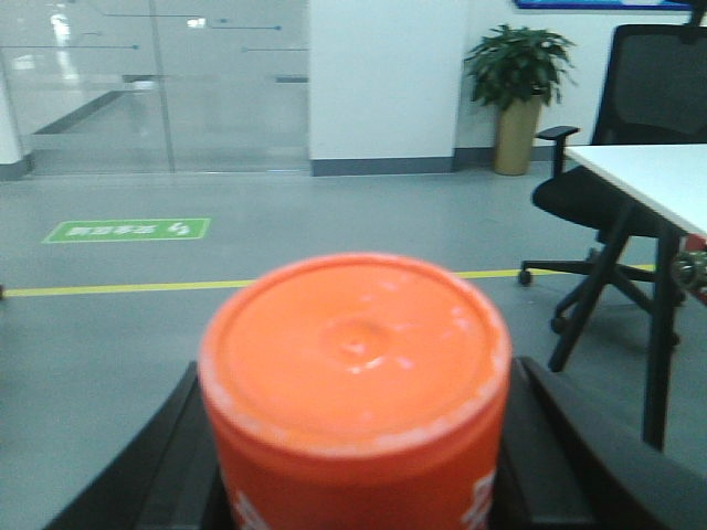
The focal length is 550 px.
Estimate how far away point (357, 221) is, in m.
2.922
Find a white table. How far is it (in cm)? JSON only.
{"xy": [652, 178], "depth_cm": 125.4}
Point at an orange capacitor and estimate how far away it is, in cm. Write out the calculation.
Position in the image: (354, 343)
Opposite edges: (202, 391), (508, 391)
Size in pixels = 508 - 202 = 306 px
Actual size ~ 4.2 cm
Distance from the camera = focal length * actual size / size in pixels = 550 * 4.2 / 306 = 7.5 cm
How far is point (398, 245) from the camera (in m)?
2.635
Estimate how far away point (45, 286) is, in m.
2.239
